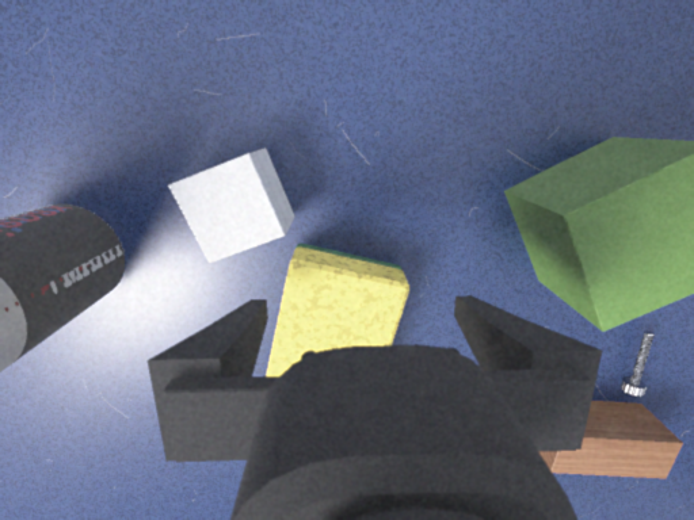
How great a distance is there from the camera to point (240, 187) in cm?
15.8

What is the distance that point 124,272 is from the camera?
0.20m

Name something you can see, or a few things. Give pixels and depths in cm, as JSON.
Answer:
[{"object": "block", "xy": [235, 205], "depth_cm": 16.0}, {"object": "sponge", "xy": [335, 304], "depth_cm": 18.5}, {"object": "bolt", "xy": [635, 379], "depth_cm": 22.8}]

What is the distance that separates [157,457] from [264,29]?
26.4cm

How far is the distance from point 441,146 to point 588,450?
0.19 meters

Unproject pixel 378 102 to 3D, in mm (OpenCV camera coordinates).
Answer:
(15, -75, 181)

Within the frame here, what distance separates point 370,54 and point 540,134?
0.09 m

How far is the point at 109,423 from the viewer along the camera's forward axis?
243mm

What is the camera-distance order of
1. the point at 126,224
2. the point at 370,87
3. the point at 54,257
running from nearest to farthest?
the point at 54,257, the point at 370,87, the point at 126,224

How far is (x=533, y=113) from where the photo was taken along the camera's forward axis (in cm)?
18.4

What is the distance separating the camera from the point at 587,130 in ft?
0.61

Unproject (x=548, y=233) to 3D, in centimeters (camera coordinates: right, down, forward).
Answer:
(8.8, -1.2, 16.6)

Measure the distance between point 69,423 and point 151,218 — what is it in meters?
0.15

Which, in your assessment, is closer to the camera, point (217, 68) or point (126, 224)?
point (217, 68)

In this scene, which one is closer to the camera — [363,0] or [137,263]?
[363,0]

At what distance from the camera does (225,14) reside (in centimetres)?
16.8

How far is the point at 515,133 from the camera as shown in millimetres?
187

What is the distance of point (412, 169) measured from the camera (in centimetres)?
19.2
